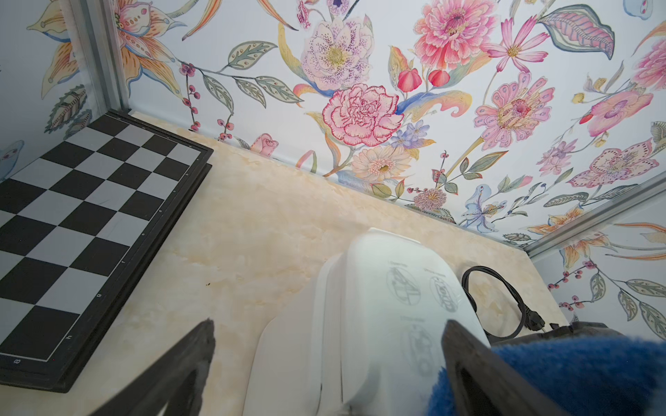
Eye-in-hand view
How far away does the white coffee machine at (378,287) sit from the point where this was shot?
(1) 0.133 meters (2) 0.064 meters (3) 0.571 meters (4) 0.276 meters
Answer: 1
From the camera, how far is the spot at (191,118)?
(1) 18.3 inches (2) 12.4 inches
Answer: 1
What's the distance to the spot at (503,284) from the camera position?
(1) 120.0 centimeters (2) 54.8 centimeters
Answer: 2
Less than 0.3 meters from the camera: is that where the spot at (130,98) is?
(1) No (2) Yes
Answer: 1
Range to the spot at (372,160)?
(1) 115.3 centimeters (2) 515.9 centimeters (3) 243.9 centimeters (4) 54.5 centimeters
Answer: 4
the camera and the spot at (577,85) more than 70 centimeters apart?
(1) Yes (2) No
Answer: 2
